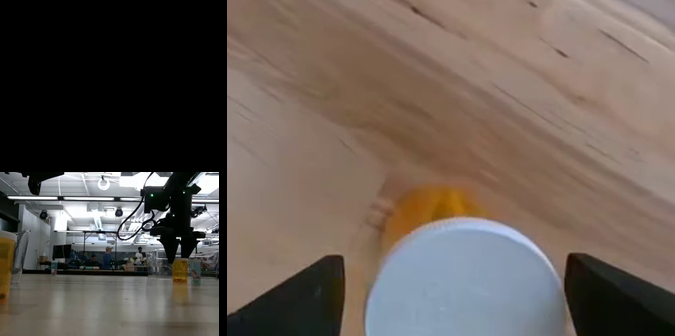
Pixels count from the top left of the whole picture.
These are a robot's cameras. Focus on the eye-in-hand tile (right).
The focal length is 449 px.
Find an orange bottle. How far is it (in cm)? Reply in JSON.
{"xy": [464, 309], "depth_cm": 9.6}
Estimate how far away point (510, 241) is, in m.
0.094
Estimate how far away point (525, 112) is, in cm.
15.4
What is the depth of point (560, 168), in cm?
15.9
